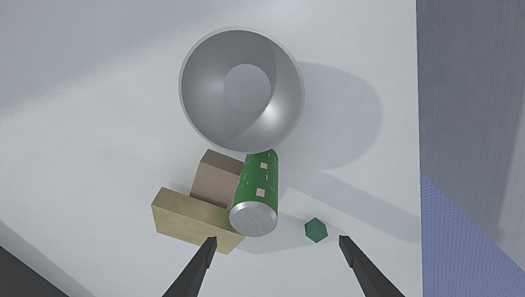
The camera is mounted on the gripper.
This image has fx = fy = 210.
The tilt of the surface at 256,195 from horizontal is 90°.
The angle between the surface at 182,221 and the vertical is 68°.
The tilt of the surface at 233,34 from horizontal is 67°.
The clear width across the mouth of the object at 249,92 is 14 centimetres.
